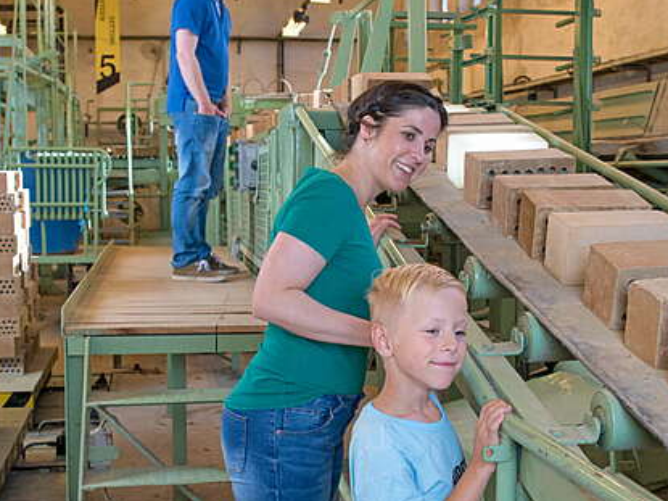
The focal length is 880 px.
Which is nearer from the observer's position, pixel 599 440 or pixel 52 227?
pixel 599 440

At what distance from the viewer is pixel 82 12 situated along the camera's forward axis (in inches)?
869

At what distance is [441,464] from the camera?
5.56 ft

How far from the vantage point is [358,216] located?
6.40 feet

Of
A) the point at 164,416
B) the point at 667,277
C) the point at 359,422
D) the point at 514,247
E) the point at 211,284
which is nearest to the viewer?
the point at 359,422

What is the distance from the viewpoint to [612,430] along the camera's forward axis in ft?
6.05

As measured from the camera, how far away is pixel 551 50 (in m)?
15.0

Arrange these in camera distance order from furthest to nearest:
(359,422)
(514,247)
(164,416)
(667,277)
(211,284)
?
(164,416) → (211,284) → (514,247) → (667,277) → (359,422)

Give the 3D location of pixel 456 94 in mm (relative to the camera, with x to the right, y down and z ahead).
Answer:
(1320, -1686, 9531)

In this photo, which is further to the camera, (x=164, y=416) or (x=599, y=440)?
(x=164, y=416)

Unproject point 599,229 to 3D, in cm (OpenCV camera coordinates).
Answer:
(76, -6, 253)

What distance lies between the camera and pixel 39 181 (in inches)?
404

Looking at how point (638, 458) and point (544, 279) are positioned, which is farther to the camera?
point (638, 458)

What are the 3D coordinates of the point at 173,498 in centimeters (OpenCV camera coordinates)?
(-98, 151, 538)

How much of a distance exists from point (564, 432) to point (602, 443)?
169mm

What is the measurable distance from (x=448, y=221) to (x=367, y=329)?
126cm

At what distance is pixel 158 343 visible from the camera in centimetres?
407

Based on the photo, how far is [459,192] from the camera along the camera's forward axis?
3.43m

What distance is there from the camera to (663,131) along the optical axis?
33.9 feet

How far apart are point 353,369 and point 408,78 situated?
6.80 feet

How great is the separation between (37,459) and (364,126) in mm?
4953

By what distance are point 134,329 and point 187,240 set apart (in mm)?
1132

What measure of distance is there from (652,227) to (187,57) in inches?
104
